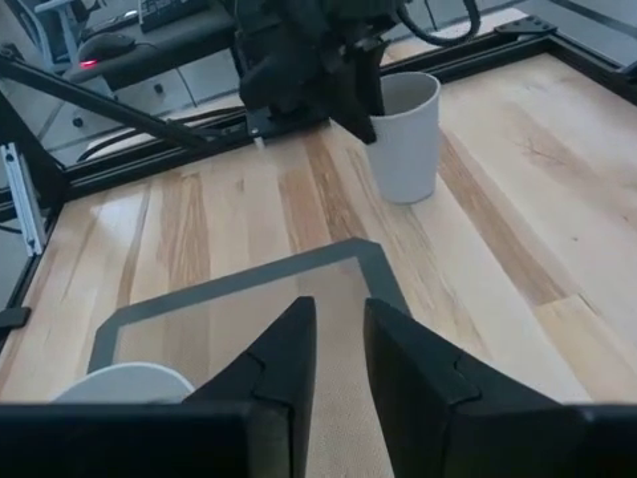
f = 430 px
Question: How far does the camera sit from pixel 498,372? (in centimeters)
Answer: It's roughly 7 cm from the lens.

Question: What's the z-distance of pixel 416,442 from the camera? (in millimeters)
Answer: I'd say 73 mm.

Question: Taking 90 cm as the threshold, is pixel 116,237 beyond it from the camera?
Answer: No

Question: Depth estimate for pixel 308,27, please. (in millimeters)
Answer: Estimated at 325 mm.

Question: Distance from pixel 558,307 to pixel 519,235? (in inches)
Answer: It's about 3 in.

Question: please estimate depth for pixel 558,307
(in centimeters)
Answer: The camera is 33 cm from pixel 558,307.

